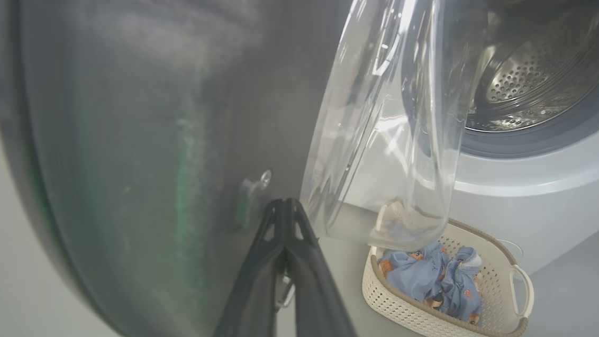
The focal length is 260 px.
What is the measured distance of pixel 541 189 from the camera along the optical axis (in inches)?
18.88

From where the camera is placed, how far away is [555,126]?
16.61 inches

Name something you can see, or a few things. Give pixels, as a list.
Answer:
- screw [265, 179]

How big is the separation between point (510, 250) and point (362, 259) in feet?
1.069

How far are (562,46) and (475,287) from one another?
437mm

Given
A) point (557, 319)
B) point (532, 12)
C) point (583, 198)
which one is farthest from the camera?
point (557, 319)

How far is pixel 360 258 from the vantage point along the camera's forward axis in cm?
63.8

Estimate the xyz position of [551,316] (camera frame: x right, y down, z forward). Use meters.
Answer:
(0.570, 0.335, 0.586)

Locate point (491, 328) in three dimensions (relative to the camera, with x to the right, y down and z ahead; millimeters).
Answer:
(361, 300, 495)

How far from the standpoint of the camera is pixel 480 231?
0.573m

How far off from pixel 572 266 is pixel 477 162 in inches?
20.41

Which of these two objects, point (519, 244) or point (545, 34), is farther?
point (519, 244)

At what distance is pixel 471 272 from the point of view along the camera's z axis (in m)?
0.511

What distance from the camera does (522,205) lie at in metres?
0.508

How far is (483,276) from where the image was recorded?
569 mm

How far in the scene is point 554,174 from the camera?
18.25 inches

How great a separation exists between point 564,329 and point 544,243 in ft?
0.702

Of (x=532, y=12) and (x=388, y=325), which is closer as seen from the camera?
(x=532, y=12)
